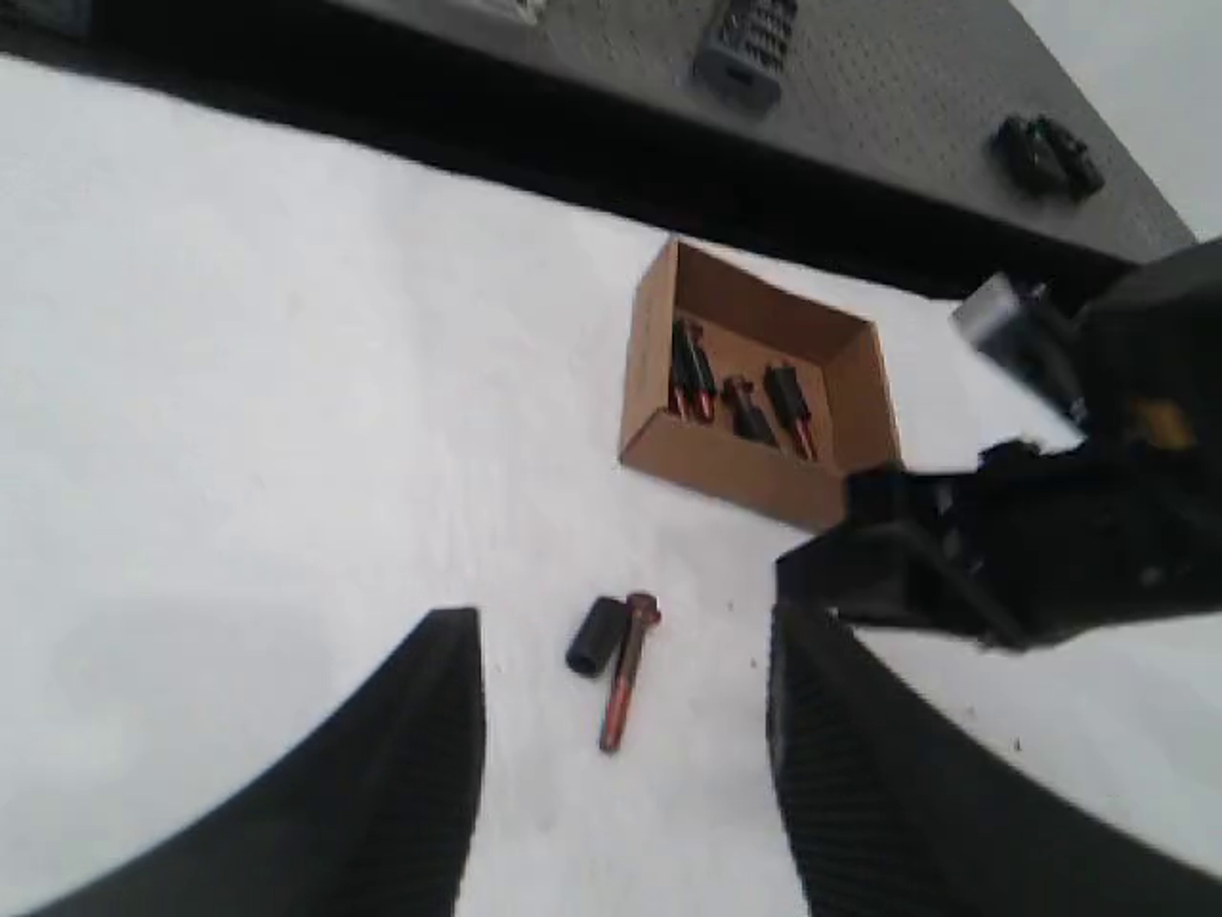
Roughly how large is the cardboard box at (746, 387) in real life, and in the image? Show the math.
Real span ~ 16.0 cm
Edges: (628, 345), (898, 442)
Span in the image = sqrt((898 - 628)**2 + (442 - 345)**2) = 287 px
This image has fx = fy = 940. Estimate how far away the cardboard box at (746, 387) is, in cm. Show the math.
Distance = focal length * real span / span in the image = 940 * 16.0 / 287 = 52.4 cm
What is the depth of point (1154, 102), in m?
1.021
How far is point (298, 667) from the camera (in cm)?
35.7
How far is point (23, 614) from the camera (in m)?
0.328
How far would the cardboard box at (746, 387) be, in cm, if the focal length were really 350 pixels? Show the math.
Distance = focal length * real span / span in the image = 350 * 16.0 / 287 = 19.5 cm
